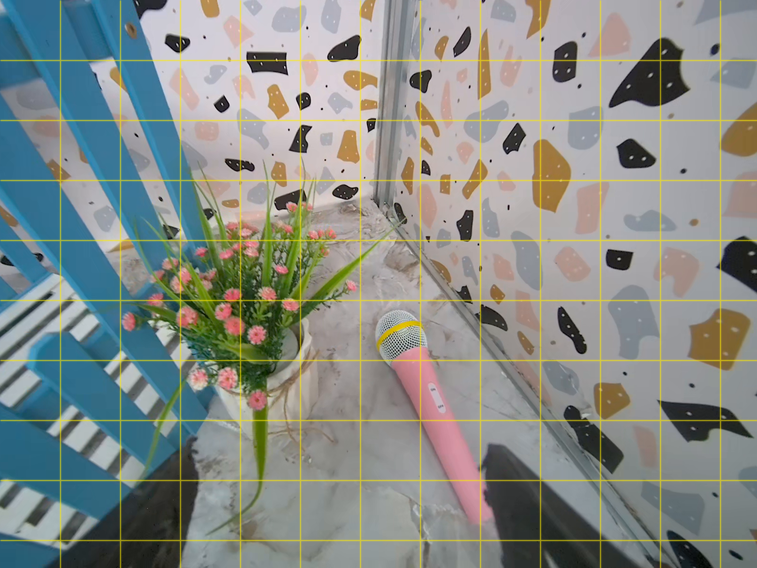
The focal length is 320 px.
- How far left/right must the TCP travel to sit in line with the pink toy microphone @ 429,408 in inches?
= 2.9 right
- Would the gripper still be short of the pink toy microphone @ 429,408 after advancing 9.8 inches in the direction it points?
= nope
